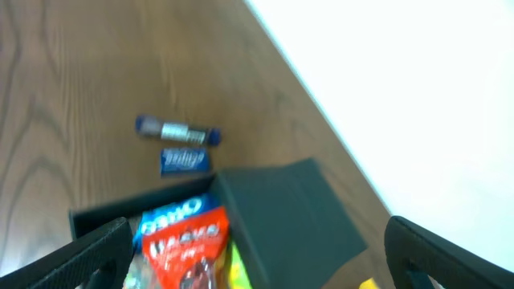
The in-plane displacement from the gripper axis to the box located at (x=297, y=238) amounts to 6.5 cm right and 23.0 cm down.
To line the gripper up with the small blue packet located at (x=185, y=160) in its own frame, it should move 11.7 cm left and 13.3 cm down.
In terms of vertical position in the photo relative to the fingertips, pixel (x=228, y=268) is further down.
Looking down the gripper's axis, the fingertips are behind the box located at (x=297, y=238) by 23.4 cm.
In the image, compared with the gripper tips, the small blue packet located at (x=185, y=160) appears higher.
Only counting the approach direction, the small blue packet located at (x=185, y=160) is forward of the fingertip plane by 30.7 cm.
